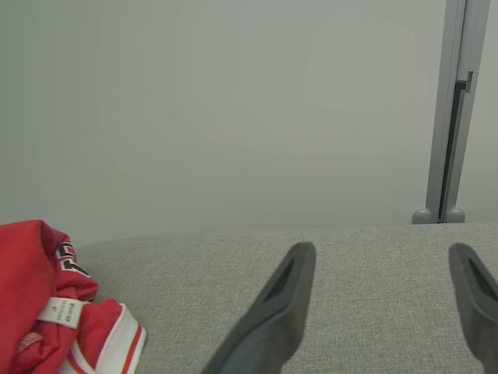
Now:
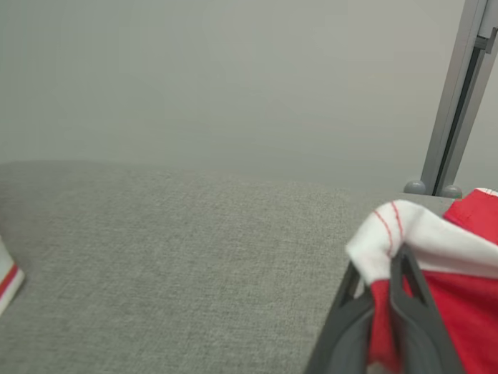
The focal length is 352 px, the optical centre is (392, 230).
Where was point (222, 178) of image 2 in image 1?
[265, 234]
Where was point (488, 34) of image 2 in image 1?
[465, 77]
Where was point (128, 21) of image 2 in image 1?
[161, 111]
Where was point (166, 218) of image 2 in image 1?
[233, 273]
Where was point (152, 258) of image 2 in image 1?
[233, 305]
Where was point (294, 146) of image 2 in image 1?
[311, 194]
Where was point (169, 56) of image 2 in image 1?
[198, 135]
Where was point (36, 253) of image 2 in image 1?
[147, 313]
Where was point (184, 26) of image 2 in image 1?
[209, 109]
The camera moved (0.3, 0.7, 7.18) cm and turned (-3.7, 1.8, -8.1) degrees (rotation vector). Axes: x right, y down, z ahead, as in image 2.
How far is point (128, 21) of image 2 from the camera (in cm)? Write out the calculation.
Match in image 1: (161, 111)
Lens distortion: too large to triangulate
Depth by eye ≈ 46.9 cm
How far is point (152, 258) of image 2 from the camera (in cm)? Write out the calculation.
Match in image 1: (233, 305)
Lens distortion: small
Without the rotation = (233, 305) rotated by (3.7, -1.8, 8.1) degrees = (214, 259)
Shift in x = 214 - 152 = 62 px
Pixels from centre = 214 - 392 = -178 px
Depth = (focal length × move right - pixels from centre × move ahead) / shift = (352 × 0.3 - (-178) × 7.18) / 62 = (105.6 - (-1278.04)) / 62 = 1383.64 / 62 = 22.3 cm
